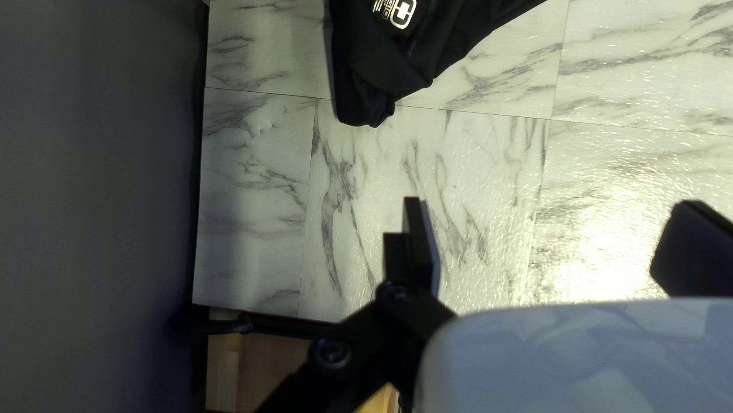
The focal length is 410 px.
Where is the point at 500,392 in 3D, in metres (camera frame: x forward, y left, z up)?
(0.064, -0.020, -0.027)

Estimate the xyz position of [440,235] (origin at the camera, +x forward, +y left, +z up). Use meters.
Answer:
(0.561, -0.098, -0.026)

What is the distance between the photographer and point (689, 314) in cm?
7.5

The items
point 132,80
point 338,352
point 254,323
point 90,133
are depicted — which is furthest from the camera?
point 254,323

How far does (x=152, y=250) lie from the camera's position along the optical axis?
1.722 ft

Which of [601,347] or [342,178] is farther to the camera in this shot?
[342,178]

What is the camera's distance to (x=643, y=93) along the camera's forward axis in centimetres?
51.6

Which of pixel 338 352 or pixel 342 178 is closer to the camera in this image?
pixel 338 352

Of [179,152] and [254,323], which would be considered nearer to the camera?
[179,152]

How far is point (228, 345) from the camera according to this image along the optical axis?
61.5cm

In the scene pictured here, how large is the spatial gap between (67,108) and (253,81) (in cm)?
23.2

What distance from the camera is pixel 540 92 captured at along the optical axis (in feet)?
1.731

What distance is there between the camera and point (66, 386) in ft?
1.396

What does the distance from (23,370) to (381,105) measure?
0.453m

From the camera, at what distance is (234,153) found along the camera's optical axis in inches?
22.61

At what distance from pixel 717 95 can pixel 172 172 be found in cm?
69.5

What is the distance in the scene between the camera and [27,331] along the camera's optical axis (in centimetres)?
37.6

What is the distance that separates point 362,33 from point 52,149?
331 mm

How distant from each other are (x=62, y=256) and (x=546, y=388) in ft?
1.529

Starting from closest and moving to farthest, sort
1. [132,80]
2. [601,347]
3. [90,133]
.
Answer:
[601,347]
[90,133]
[132,80]

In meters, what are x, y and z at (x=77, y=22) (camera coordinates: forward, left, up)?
(0.379, 0.267, 0.179)

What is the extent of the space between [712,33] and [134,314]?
78.7 cm

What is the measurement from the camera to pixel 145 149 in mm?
489
